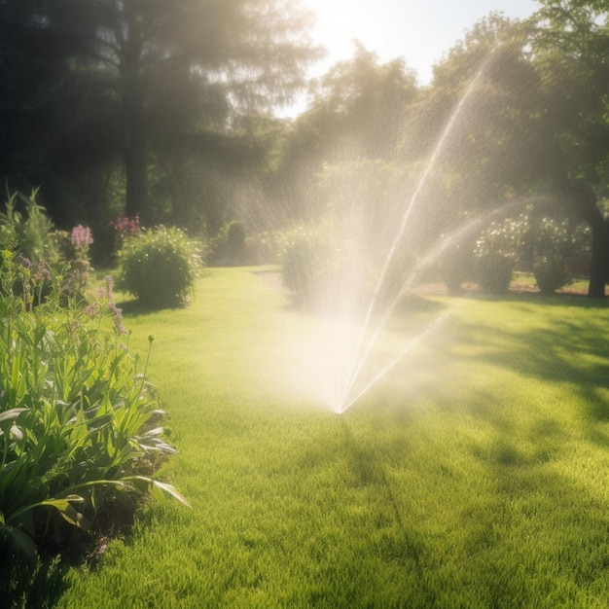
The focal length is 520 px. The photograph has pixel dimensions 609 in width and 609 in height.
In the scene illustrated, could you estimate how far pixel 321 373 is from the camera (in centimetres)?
607

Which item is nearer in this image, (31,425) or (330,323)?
(31,425)

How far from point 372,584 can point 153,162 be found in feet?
82.0

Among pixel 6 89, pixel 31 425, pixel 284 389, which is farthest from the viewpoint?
pixel 6 89

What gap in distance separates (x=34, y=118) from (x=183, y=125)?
5.71m

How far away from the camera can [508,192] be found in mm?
16562

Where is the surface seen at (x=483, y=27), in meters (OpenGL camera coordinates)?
(6.84, 10.60, -19.80)

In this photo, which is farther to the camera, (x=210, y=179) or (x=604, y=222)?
(x=210, y=179)

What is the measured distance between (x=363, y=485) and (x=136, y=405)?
148 centimetres

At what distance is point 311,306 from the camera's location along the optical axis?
36.6ft

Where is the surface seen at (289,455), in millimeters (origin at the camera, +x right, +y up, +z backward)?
(-108, -1087, -3715)

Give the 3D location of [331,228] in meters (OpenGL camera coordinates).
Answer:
(0.74, 2.10, -14.21)

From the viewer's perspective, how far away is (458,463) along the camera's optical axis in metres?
3.59

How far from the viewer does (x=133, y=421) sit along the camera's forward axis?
9.62ft

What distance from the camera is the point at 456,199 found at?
15.9 metres

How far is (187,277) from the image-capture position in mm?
11164

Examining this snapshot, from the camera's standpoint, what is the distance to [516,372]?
6145 millimetres

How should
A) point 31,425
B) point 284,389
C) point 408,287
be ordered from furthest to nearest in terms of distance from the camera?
point 408,287 → point 284,389 → point 31,425

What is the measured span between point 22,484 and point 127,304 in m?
9.25

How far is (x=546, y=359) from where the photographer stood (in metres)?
6.79

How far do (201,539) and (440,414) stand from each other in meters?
2.62

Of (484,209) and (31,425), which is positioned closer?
(31,425)

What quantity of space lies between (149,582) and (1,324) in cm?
194
